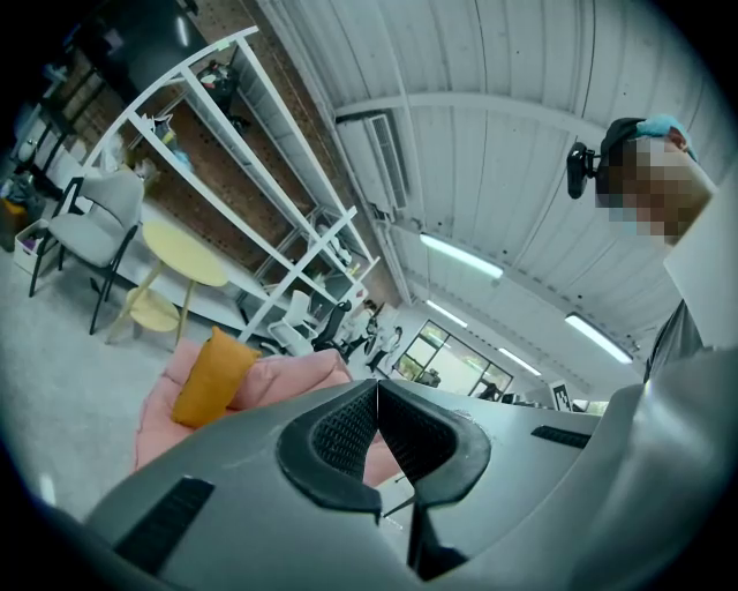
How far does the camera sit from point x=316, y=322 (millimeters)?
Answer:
I'd estimate 2447 mm.
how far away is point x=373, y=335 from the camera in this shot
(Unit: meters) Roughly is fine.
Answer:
Depth: 3.53 m.
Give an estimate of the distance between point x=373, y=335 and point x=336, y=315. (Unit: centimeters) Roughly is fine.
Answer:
I get 141 cm.
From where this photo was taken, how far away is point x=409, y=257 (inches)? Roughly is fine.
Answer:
Depth: 155 in.
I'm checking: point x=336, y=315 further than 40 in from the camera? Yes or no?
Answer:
yes
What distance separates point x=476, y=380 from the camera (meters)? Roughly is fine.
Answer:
It's 4.49 m away.
